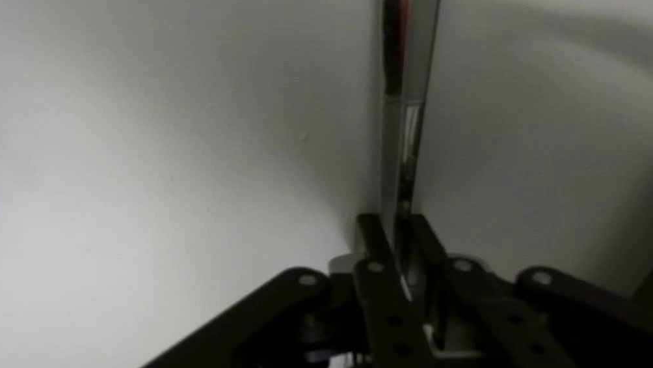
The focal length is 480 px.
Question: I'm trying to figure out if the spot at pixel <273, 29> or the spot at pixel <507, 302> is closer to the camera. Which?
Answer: spot at pixel <507, 302>

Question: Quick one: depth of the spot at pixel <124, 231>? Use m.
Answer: 0.167

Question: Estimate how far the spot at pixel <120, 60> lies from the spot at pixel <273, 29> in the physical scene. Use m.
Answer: 0.048

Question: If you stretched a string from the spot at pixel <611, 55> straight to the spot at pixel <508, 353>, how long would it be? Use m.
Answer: 0.116

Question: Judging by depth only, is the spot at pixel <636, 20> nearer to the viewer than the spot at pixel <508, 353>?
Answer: Nope.

